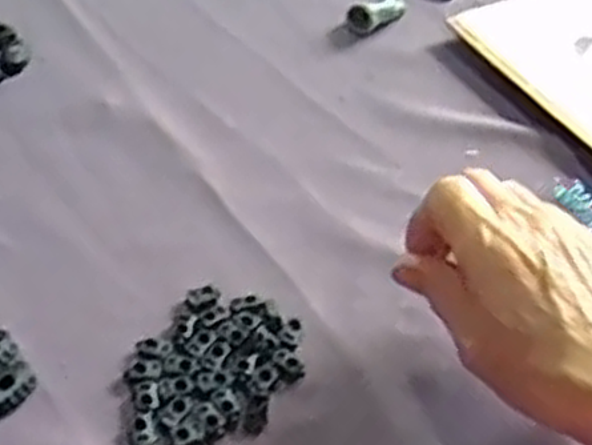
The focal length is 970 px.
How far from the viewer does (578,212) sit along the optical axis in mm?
525

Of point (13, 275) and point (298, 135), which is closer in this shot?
point (13, 275)

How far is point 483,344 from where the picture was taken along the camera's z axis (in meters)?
0.39

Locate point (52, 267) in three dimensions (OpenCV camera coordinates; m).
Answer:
(-0.115, 0.021, 0.461)

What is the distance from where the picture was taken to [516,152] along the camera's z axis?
0.55m

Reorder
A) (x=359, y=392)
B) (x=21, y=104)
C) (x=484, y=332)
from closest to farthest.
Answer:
(x=484, y=332) < (x=359, y=392) < (x=21, y=104)

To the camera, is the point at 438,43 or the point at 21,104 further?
the point at 438,43

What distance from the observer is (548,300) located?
1.224ft

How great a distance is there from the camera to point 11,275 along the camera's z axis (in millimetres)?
455

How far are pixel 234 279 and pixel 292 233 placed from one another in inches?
1.73

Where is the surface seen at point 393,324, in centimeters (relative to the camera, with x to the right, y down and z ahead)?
(4.4, 4.6, 45.6)

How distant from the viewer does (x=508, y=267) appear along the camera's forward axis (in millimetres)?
377

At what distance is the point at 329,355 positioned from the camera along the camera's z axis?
17.27 inches

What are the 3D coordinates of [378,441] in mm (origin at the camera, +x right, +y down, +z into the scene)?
(34, 90, 414)

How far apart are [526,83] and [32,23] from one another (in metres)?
0.30

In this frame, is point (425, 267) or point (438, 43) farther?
point (438, 43)

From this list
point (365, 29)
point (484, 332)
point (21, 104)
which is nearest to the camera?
point (484, 332)

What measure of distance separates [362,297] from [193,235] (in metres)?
0.09

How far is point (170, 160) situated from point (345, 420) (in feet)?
0.58

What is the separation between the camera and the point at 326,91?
58.2 centimetres

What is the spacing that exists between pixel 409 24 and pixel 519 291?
30.2cm

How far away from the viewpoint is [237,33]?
2.017ft

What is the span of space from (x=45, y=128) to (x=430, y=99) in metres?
0.23
